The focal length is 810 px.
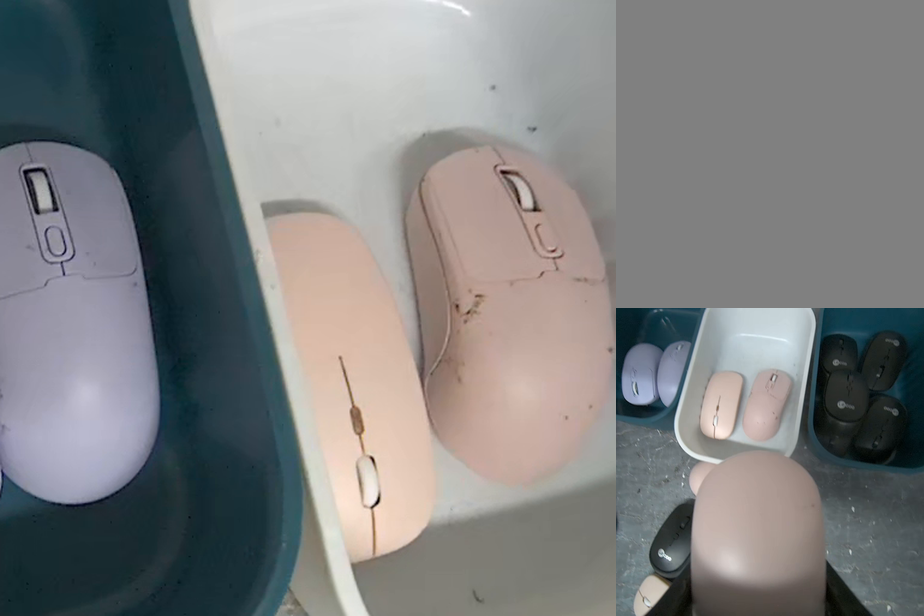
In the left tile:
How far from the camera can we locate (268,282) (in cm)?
22.7

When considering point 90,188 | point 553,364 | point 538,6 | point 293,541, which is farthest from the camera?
point 538,6

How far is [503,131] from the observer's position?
351 mm

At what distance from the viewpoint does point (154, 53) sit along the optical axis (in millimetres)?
247

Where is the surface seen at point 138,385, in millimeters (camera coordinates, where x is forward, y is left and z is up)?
(244, 51, -22)

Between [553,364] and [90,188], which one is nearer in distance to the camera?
[90,188]

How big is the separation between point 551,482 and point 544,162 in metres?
0.110

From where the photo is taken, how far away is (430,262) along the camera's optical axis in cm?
30.6

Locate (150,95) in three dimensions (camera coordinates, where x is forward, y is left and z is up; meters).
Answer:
(0.253, 0.049, 0.063)

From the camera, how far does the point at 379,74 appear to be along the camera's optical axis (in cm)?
33.6

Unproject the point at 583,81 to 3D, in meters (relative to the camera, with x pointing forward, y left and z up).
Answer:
(0.333, -0.089, 0.074)

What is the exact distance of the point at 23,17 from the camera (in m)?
0.283

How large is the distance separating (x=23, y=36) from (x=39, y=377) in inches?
5.00

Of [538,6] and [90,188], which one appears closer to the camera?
[90,188]

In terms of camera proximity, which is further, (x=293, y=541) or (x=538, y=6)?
(x=538, y=6)

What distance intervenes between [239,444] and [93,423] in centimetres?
4.4

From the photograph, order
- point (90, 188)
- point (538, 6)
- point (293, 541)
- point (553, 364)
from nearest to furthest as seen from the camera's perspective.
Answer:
point (293, 541) → point (90, 188) → point (553, 364) → point (538, 6)

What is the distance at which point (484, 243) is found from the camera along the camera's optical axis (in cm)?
29.8

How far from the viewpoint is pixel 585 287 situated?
0.999 feet

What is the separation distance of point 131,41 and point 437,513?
7.14 inches

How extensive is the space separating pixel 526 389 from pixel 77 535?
15.0 centimetres

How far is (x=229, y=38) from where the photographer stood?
30.9 cm

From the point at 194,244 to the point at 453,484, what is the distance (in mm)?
128
